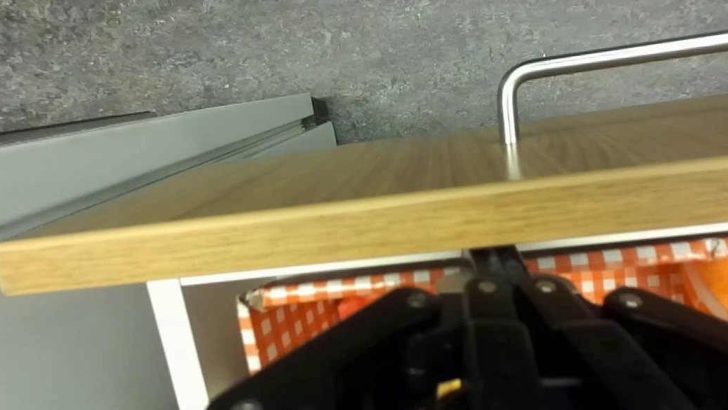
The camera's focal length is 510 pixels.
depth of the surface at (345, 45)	0.985 m.
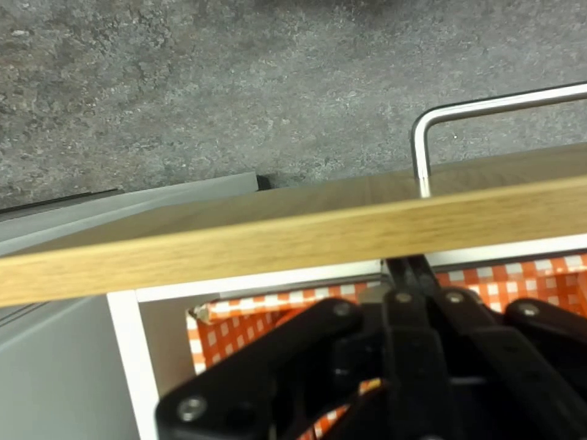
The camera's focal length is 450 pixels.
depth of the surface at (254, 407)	0.088 m.
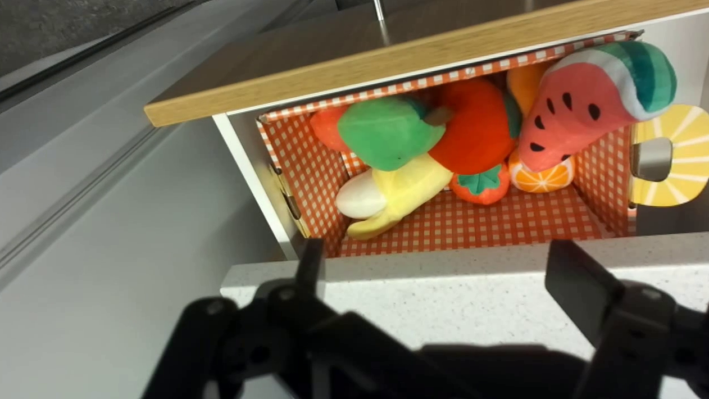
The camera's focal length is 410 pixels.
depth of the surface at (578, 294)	0.136 m.
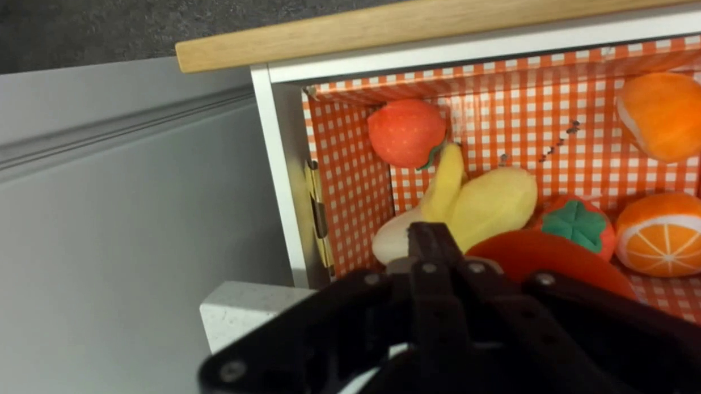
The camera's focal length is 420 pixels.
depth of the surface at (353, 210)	0.307 m.
